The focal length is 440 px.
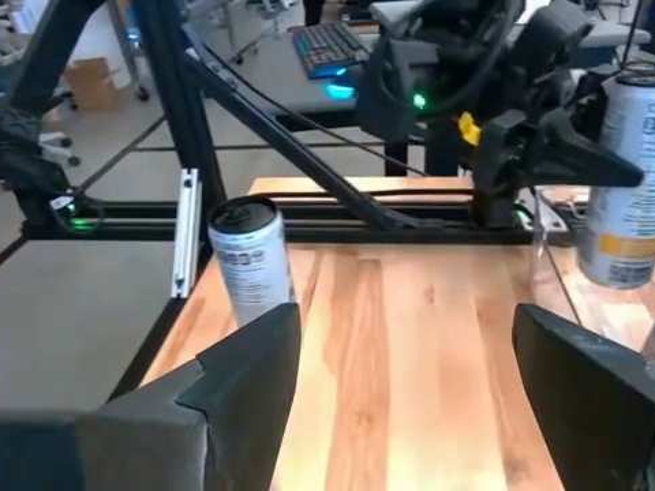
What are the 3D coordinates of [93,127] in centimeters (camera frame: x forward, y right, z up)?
(345.0, -173.2, 87.7)

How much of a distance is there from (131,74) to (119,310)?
284.8 cm

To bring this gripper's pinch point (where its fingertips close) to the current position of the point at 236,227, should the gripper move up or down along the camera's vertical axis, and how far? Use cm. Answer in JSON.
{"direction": "up", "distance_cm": 3.3}

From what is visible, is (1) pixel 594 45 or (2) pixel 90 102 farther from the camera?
(2) pixel 90 102

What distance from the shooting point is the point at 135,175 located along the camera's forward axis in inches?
107.20

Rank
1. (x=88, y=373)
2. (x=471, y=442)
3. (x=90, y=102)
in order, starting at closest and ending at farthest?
(x=471, y=442) → (x=88, y=373) → (x=90, y=102)

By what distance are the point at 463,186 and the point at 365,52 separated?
481mm

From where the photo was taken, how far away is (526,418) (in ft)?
1.15

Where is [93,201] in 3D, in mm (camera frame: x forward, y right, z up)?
(678, -341, 65)

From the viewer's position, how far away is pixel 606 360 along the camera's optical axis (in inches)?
2.78

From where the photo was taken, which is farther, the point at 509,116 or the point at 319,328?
the point at 319,328

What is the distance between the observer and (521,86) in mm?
337

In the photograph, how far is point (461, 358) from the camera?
40.9 cm

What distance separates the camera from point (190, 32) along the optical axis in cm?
46.3

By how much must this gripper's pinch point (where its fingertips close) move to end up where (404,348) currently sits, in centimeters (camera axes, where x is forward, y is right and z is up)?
(31.8, 5.6, -8.1)

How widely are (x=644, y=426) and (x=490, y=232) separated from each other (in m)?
0.51

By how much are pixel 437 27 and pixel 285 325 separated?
352 mm

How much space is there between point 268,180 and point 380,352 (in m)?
0.39

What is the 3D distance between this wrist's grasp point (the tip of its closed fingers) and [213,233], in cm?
25.9

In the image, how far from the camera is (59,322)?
1785 mm

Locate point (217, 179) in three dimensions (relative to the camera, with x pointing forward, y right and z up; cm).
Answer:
(55.8, -13.3, 8.1)

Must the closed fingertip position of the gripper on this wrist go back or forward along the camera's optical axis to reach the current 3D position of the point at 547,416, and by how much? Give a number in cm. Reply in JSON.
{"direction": "back", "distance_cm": 2.2}

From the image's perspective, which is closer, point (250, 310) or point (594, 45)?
point (250, 310)

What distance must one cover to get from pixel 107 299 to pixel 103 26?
2.89 metres

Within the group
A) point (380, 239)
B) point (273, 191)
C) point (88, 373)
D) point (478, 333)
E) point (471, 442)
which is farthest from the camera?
point (88, 373)

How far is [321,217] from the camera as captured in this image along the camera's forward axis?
24.02 inches

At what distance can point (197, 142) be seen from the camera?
52.1cm
